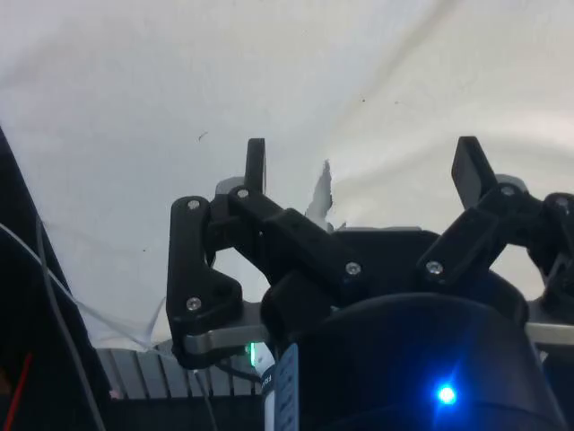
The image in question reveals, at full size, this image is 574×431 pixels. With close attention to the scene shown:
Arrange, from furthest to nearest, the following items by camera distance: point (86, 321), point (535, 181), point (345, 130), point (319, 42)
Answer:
point (86, 321) > point (535, 181) > point (345, 130) > point (319, 42)

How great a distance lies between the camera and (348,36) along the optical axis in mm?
554

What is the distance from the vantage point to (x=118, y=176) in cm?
67.4

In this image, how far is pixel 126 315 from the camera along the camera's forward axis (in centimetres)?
86.8

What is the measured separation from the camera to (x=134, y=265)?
30.97 inches

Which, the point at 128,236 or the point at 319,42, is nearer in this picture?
the point at 319,42

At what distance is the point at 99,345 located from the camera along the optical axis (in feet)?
3.017

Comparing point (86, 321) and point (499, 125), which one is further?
point (86, 321)

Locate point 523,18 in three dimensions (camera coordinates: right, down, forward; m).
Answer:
(0.234, -0.206, 0.549)

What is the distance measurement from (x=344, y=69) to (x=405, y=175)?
0.169 meters

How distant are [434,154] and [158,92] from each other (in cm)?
33.0

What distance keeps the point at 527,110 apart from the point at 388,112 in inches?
6.22

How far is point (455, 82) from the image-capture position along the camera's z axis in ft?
1.951

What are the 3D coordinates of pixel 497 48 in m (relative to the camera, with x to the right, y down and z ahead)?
(0.216, -0.183, 0.569)

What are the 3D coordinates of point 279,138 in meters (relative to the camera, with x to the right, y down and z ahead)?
(-0.011, -0.101, 0.638)

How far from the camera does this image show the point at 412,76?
1.930ft

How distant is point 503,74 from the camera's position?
59.2 centimetres

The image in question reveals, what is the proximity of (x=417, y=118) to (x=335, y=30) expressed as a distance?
146 millimetres

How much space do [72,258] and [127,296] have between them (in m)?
0.105

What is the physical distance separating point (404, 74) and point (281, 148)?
162mm

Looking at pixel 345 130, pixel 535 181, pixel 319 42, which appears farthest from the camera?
pixel 535 181

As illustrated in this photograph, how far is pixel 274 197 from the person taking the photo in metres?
0.700
